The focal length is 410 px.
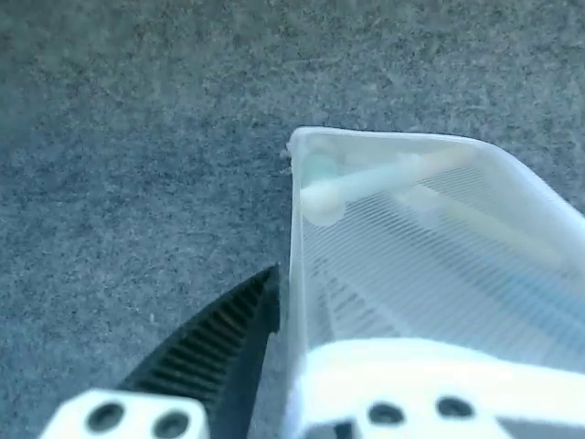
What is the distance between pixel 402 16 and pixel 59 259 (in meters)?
0.279

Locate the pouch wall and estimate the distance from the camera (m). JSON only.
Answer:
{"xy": [429, 265], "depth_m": 0.244}

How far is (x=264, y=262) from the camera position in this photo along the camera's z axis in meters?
0.269

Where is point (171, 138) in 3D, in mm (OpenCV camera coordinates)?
(-80, -57, 277)

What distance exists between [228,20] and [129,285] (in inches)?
7.47

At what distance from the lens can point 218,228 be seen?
0.891ft

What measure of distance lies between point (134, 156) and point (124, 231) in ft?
0.165

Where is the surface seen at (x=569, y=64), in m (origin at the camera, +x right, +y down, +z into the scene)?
(0.184, -0.106, 0.273)

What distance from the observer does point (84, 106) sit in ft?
0.920

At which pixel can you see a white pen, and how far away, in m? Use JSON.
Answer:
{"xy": [366, 183], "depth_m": 0.263}

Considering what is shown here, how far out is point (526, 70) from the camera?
273 millimetres

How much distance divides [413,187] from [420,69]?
80 millimetres

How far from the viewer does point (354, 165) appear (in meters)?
0.264

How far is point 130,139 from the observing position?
0.911 feet

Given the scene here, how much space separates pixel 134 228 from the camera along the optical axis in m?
0.273

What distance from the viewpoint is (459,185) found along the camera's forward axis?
26.6 centimetres
